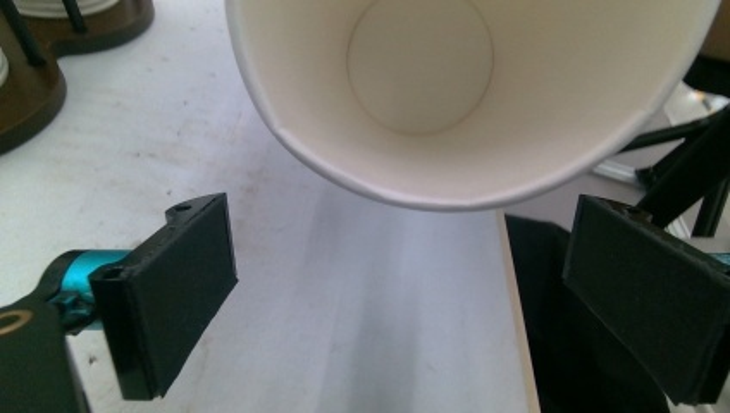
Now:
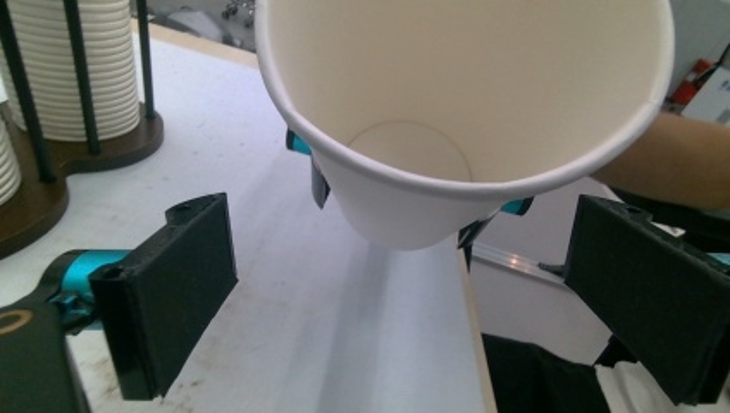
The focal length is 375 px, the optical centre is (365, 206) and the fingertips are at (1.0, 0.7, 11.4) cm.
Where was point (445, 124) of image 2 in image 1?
out of view
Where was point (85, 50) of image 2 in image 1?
out of view
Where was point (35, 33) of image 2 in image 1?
out of view
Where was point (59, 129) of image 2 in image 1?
[35, 3]
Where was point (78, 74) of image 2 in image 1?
out of view
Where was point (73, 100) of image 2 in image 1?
out of view
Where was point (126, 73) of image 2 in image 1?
out of view
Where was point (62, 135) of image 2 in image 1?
[40, 9]
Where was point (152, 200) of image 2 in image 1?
[154, 83]
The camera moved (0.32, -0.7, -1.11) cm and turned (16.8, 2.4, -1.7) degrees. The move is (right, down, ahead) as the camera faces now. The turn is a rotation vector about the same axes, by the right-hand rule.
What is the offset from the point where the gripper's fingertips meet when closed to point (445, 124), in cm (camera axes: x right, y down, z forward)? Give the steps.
In image 1: out of view, so can't triangulate
Estimated depth: about 13.4 cm
Right of the camera = (x - centre x) * depth / focal length = (445 - 365) * 13.4 / 375 = 2.9 cm
Down from the camera = (y - centre y) * depth / focal length = (124 - 206) * 13.4 / 375 = -2.9 cm
Offset = (right, down, depth) - fingertips = (2.9, -2.9, 13.4) - (1.0, 0.7, 11.4) = (1.9, -3.6, 2.0) cm
Between the fingers? no
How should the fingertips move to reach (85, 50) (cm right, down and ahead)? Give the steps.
In image 1: out of view, so can't triangulate
Estimated depth: about 22.6 cm
Right of the camera: about -17.1 cm
Down from the camera: about -9.5 cm
Offset = (right, down, depth) - fingertips = (-17.1, -9.5, 22.6) - (1.0, 0.7, 11.4) = (-18.1, -10.2, 11.2) cm
Between the fingers? no
